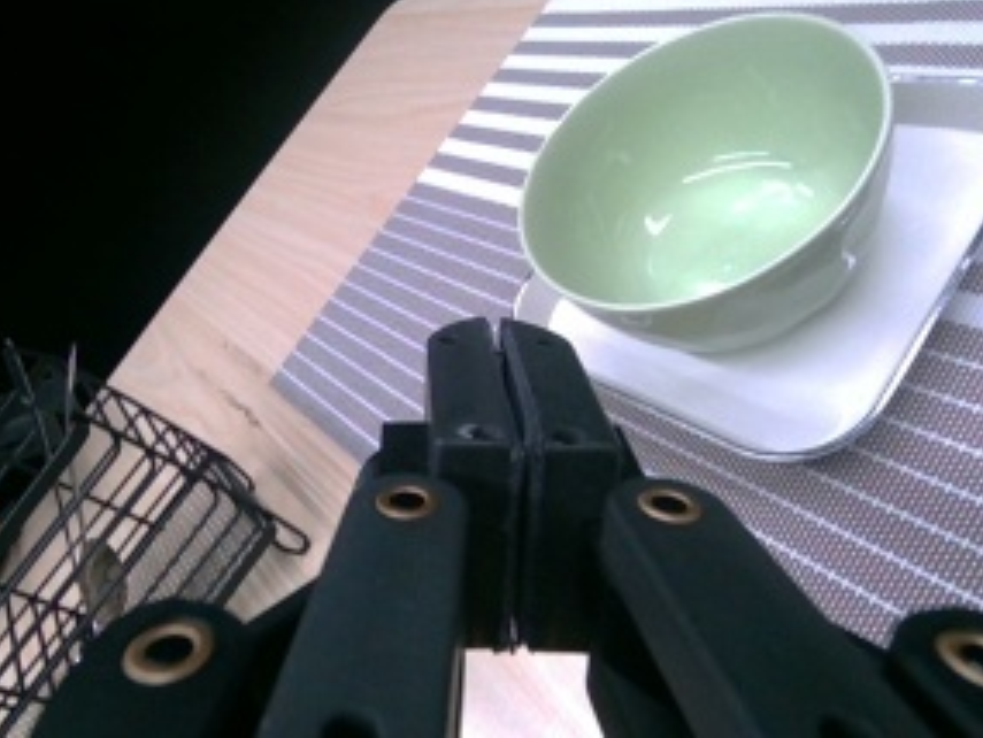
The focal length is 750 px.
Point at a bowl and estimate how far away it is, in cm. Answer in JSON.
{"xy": [705, 194], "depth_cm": 29.9}
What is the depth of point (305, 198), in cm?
53.9
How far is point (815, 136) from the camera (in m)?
0.26
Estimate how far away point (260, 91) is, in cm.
120.2
